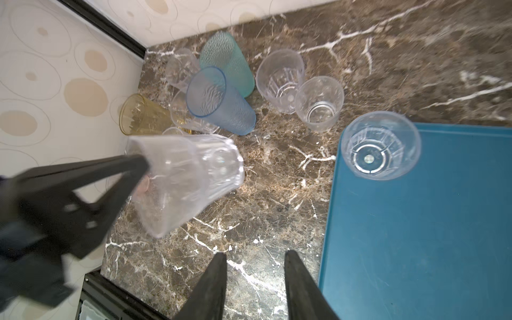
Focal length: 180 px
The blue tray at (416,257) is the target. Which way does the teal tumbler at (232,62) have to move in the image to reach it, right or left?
right
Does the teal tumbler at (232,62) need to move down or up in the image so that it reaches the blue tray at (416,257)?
down
